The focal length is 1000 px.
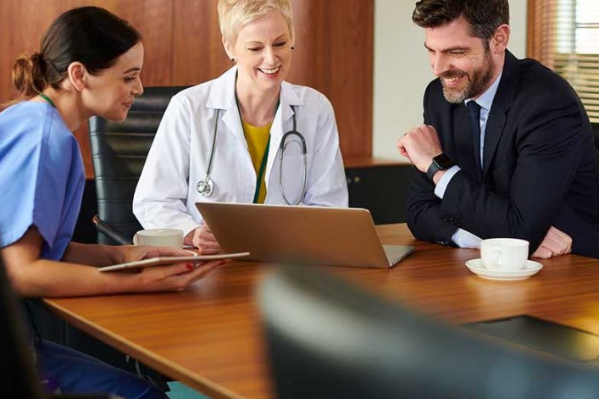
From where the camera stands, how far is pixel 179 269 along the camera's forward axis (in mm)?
1914

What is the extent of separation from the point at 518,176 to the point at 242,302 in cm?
87

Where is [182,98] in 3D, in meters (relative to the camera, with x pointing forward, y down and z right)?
(2.91, -0.29, -0.34)

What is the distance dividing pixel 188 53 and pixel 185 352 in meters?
3.55

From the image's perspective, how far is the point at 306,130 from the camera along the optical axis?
9.74 feet

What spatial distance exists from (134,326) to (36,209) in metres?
0.33

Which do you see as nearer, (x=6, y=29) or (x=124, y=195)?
(x=124, y=195)

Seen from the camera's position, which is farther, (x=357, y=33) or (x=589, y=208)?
(x=357, y=33)

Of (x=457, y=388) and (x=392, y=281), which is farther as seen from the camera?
(x=392, y=281)

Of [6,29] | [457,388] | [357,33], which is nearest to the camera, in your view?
[457,388]

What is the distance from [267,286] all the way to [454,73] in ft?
6.64

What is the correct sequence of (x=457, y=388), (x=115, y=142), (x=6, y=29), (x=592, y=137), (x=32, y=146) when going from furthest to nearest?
1. (x=6, y=29)
2. (x=115, y=142)
3. (x=592, y=137)
4. (x=32, y=146)
5. (x=457, y=388)

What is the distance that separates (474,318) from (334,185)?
1.31 metres

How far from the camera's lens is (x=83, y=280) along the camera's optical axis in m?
1.87

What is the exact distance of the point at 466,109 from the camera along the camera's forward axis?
103 inches

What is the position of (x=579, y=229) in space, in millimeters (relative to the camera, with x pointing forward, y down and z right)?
(2484, 74, 699)

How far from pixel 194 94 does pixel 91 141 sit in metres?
0.51

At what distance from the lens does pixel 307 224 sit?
209 centimetres

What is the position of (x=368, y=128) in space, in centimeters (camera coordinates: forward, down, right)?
(554, -40, 39)

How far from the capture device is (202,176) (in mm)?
2833

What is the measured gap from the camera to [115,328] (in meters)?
1.65

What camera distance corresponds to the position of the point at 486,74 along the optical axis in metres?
2.58

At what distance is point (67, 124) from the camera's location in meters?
2.15
